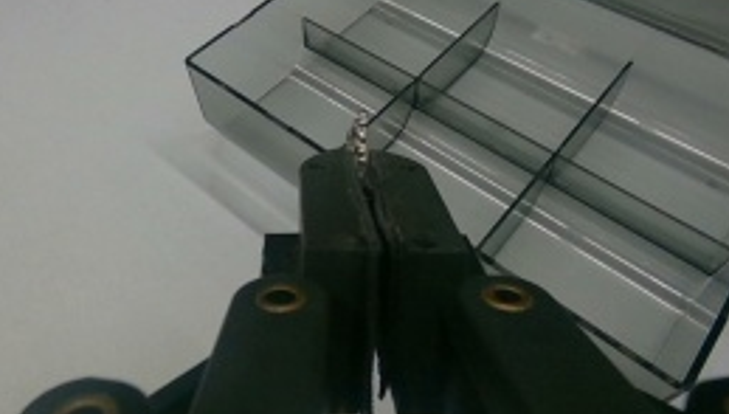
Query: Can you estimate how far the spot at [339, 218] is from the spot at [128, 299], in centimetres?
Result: 15.2 cm.
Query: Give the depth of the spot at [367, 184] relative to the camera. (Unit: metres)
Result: 0.098 m.
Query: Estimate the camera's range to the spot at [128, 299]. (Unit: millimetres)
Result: 212 mm.
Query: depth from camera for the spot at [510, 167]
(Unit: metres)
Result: 0.241 m.
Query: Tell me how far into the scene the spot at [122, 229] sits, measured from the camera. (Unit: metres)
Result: 0.227 m.
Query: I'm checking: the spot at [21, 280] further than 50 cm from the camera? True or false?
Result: False.
